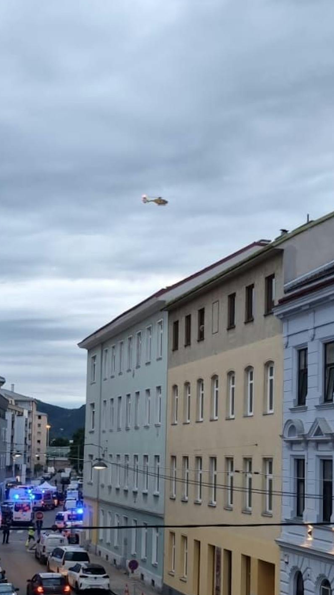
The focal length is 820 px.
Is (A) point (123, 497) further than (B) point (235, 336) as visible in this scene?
Yes

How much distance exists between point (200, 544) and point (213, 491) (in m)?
2.72

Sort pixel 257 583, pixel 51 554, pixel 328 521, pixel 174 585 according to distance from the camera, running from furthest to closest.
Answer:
pixel 51 554
pixel 174 585
pixel 257 583
pixel 328 521

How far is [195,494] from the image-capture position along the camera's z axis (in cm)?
3436

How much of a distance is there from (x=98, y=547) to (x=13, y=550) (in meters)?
6.50

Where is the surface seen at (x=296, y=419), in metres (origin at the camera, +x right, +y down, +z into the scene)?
(3.93, 3.70, 24.70)

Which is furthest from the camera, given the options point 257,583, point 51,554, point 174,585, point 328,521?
point 51,554

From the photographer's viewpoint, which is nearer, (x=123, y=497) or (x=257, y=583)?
(x=257, y=583)

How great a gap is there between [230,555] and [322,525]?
41.2ft

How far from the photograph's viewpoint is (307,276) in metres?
25.8

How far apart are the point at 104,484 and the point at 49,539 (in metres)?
5.21

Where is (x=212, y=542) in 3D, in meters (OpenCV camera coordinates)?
(1.81, 9.67, 31.65)

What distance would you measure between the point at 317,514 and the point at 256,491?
4815 millimetres

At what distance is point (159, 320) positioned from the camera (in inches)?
1632

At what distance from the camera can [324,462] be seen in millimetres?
23140

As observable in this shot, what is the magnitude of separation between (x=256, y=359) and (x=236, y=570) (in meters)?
7.69

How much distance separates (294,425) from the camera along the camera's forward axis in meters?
24.6

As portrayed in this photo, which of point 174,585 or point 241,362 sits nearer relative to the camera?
point 241,362

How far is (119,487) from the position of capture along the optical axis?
4779cm

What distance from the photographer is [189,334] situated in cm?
3714

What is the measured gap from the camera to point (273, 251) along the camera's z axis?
90.2 ft

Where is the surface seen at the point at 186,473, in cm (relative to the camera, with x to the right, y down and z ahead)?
(88, 778, 3576)

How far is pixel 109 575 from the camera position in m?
43.3
